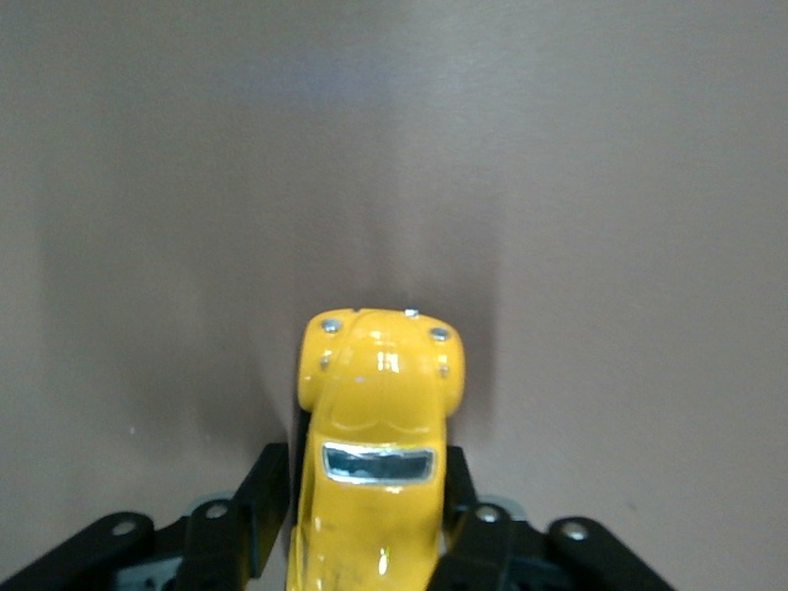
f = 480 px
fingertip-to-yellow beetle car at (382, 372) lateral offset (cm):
right 0.7
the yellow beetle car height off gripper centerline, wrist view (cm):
up 4.6
